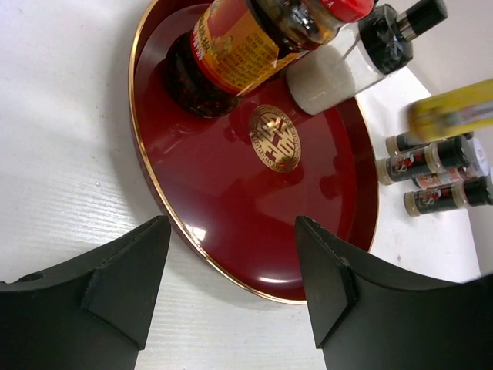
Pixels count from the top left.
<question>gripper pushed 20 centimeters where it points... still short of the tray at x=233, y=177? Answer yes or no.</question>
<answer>no</answer>
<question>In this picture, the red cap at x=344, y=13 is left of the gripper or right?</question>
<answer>right</answer>
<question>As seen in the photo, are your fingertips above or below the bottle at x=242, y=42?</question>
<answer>below</answer>
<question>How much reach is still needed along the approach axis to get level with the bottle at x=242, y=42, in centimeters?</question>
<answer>roughly 8.8 centimeters</answer>
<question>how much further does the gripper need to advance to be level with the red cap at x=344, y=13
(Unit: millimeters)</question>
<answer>roughly 72 millimeters</answer>
